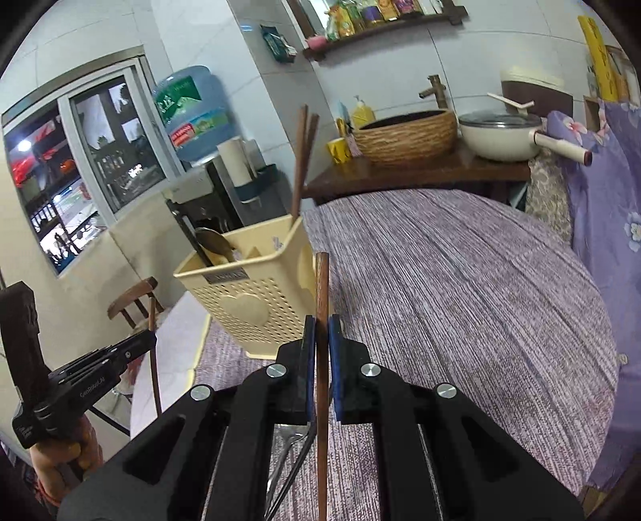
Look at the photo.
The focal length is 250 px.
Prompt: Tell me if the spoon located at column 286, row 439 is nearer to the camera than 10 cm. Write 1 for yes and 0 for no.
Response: 0

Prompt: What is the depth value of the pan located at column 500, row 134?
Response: 43.9 cm

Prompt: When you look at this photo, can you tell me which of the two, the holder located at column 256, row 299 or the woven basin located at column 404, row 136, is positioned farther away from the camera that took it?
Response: the woven basin

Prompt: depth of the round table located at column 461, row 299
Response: 26.1 cm

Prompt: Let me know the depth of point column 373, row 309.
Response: 30.6 cm

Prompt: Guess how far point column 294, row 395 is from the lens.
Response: 7.2 cm

